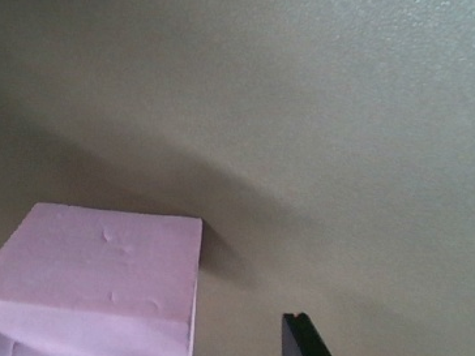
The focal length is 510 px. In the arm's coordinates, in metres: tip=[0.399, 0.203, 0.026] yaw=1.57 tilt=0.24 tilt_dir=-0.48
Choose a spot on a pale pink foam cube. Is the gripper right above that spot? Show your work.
Pale pink foam cube: at (88, 333)
Where the gripper would land: (134, 321)
Offset right in the image ≈ -0.008 m
Offset up in the image ≈ 0.017 m (measured in the arm's xy plane; from this camera angle, the point appears below the landing spot)
Image right, in the arm's axes = (cos(yaw), sin(yaw)) = (cos(1.57), sin(1.57)) = (0.001, 1.000)
Image up, in the arm's axes = (-sin(yaw), cos(yaw)) = (-1.000, 0.001)
Move = offset right × image right + offset up × image up = -0.008 × (0.001, 1.000) + 0.017 × (-1.000, 0.001) = (-0.017, -0.008) m
New position = tip + move = (0.399, 0.203) + (-0.017, -0.008) = (0.382, 0.195) m
Length of the move = √((-0.017)² + (-0.008)²) = 0.019 m
Lined up (within 0.02 m)? 0.019 < 0.02, so yes
